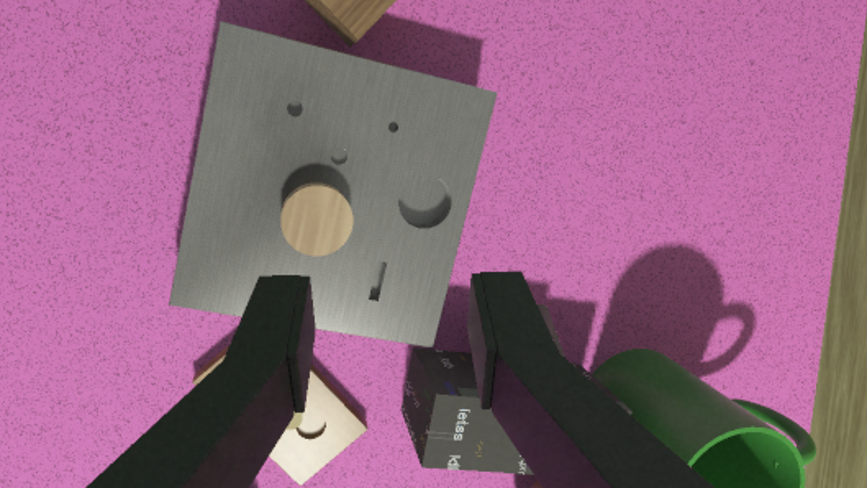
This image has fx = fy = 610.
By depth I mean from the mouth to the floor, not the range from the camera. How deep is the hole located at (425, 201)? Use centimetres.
1.1 centimetres
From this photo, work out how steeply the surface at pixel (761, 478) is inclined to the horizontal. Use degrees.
90°
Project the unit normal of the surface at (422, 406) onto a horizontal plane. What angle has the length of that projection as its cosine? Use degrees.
0°
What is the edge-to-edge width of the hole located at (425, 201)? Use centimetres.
3.1 centimetres
